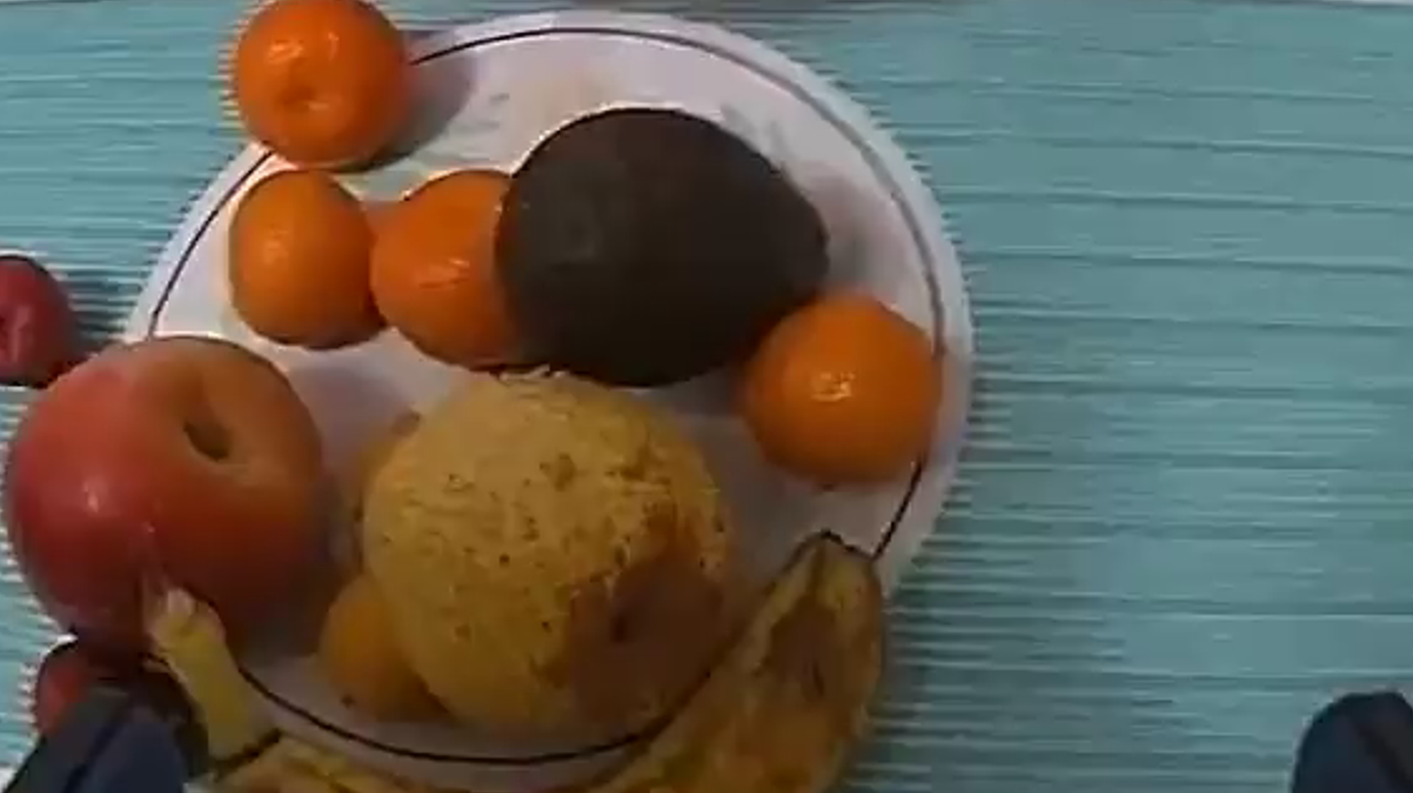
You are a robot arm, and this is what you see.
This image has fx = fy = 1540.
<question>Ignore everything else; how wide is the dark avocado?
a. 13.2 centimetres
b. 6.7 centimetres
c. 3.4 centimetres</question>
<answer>b. 6.7 centimetres</answer>
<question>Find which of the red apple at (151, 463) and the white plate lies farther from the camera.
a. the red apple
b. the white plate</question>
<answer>b. the white plate</answer>
